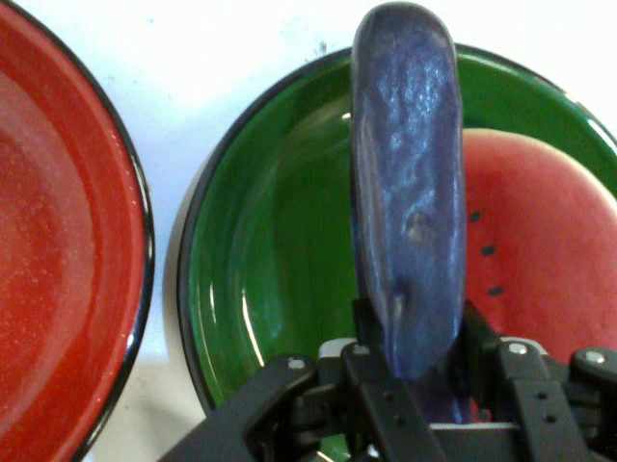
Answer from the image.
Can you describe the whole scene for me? A black gripper is holding a shiny purple eggplant upright in the view, over a green plate with a dark rim. A red watermelon slice with black seeds lies on the green plate. Part of a red plate is visible on the left, and both plates rest on a white surface.
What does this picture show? It shows a gripper holding a purple eggplant above a green plate with a watermelon slice on it, next to a red plate.
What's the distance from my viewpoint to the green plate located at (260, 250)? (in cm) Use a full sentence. Judging by eye, the green plate located at (260, 250) is 25.3cm from the camera.
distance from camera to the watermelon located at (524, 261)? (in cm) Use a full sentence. The watermelon located at (524, 261) has a depth from the camera of 24.5cm.
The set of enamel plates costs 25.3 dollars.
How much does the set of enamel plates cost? 25.3 dollars
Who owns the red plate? I can't tell who owns it from the photo.
